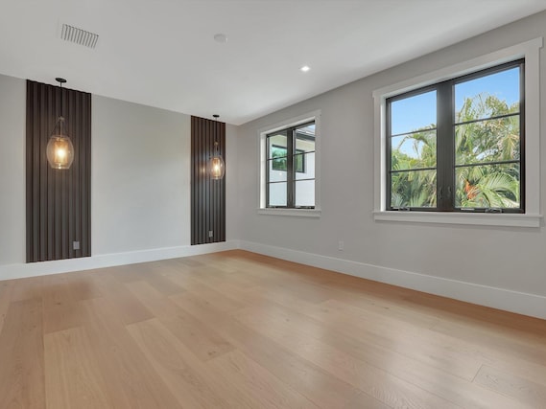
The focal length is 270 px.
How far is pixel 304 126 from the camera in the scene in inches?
191

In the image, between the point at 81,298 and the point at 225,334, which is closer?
the point at 225,334

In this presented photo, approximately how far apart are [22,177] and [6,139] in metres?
0.53

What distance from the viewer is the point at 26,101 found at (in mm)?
3699

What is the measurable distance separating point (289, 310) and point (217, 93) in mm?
3355

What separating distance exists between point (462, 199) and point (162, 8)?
3507 mm

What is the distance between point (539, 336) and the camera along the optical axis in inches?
84.0

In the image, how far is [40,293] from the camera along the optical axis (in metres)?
3.03

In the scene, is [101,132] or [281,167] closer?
[101,132]

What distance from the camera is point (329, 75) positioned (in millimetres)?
3641

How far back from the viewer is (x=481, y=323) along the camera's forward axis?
236cm

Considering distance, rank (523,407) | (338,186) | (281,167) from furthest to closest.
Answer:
(281,167), (338,186), (523,407)

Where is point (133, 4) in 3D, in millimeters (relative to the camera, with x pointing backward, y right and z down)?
(-2290, -1192, -1716)

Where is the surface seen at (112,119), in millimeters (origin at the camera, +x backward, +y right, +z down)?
(-4391, -2636, -1404)

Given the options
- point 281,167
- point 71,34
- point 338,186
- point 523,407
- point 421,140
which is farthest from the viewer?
point 281,167

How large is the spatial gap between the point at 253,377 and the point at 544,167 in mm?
2985

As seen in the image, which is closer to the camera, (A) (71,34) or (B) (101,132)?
(A) (71,34)

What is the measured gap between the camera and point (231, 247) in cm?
590

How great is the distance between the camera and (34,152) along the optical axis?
3759 millimetres

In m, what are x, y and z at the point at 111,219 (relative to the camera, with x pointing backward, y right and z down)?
(-4.39, -2.65, 0.25)

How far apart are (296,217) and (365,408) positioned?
347cm

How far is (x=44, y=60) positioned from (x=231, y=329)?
3787 millimetres

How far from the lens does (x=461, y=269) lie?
290cm
